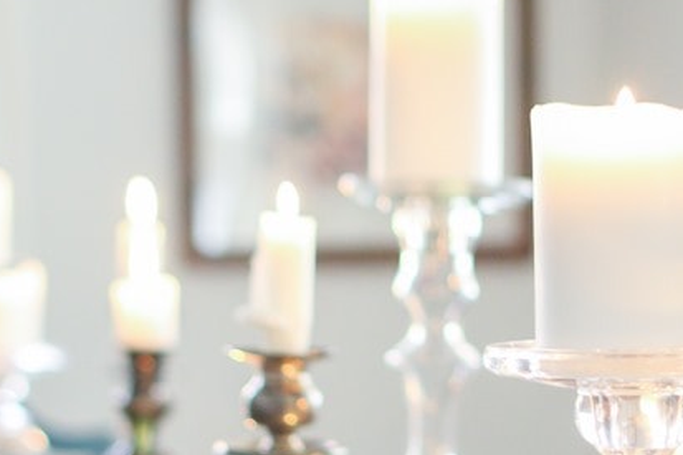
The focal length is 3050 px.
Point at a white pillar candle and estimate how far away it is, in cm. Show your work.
Position in the image: (627, 225)
Opposite edges: (620, 96), (637, 351)
Span in pixels = √((637 - 620)² + (351 - 96)²) = 256 px
Physical span ≈ 9.7 cm
Distance = focal length · physical span / span in pixels = 3050 · 9.7 / 256 = 115.6 cm
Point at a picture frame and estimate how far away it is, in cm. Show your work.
Position in the image: (305, 100)
Opposite edges: (182, 70), (526, 153)
Span in pixels = √((526 - 182)² + (153 - 70)²) = 354 px
Physical span ≈ 49.0 cm
Distance = focal length · physical span / span in pixels = 3050 · 49.0 / 354 = 422.2 cm
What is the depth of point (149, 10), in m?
4.134
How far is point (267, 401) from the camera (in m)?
1.552
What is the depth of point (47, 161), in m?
4.090
